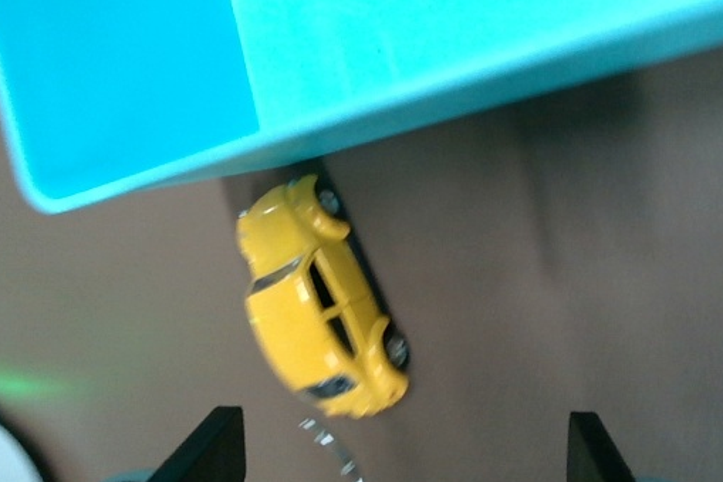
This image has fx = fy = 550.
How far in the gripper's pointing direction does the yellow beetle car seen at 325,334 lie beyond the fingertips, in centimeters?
I'd say 5.4 centimeters.
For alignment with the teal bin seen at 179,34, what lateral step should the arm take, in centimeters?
Looks like 9.8 centimeters to the left.
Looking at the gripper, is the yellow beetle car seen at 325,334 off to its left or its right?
I'd say left.
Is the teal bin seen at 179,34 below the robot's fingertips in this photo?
No.
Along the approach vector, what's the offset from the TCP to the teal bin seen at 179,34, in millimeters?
About 73 millimeters, forward only.
